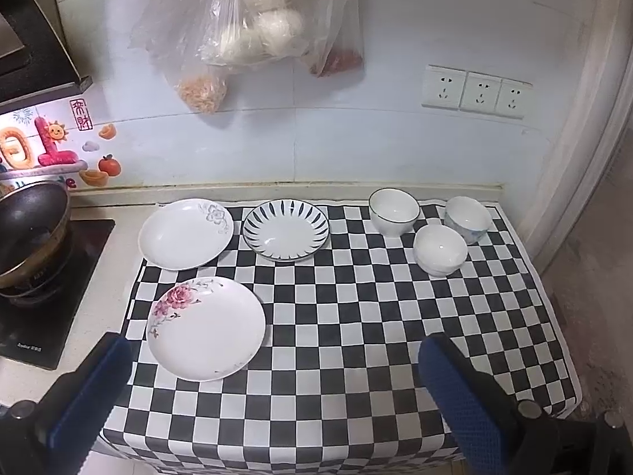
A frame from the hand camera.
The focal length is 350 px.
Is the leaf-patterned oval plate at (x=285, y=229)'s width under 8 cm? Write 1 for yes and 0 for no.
0

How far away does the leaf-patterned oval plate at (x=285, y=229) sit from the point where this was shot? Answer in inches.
29.6 in

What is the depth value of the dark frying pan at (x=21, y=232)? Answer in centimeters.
70.3 cm

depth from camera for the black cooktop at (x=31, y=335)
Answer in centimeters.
56.6 cm

